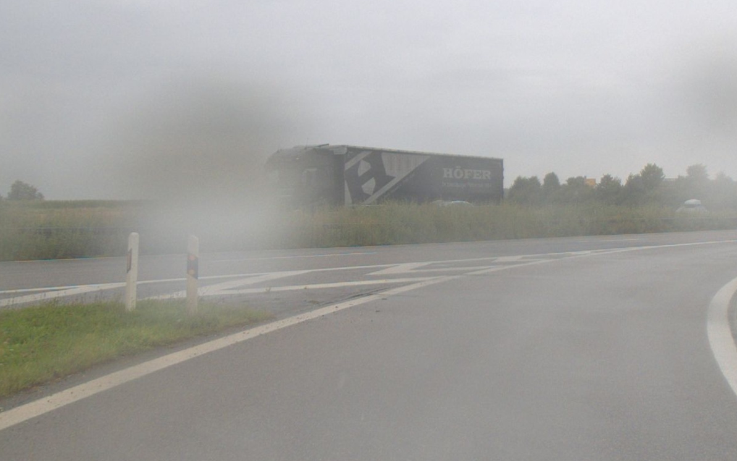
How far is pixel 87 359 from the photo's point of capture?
29.1 ft

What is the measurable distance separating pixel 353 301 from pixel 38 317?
15.0 feet

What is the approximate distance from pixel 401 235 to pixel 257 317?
2422 cm

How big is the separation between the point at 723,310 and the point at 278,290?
270 inches

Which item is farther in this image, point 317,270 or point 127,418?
point 317,270

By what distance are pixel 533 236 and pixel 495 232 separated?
276 centimetres

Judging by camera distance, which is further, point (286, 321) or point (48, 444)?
point (286, 321)

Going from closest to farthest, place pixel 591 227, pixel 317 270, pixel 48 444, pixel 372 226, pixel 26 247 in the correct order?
pixel 48 444 < pixel 317 270 < pixel 26 247 < pixel 372 226 < pixel 591 227

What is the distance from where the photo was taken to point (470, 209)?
136 feet

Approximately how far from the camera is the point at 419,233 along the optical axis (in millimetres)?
36995

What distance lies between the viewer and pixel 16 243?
82.1 feet

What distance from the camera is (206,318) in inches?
456

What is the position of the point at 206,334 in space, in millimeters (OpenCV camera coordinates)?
(-1741, 1069, 11065)

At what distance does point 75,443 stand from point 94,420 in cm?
62

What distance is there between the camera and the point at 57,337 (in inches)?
425

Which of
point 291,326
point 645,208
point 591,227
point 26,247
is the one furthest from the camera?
point 645,208

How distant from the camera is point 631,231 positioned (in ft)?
167

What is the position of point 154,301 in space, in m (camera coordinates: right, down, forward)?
(-2.73, 0.86, 13.13)

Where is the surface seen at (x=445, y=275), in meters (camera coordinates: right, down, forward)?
(1.54, 0.84, 19.74)

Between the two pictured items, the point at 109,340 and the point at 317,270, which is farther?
the point at 317,270

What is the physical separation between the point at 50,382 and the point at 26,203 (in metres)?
19.9

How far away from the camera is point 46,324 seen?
11278mm

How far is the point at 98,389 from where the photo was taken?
796 cm
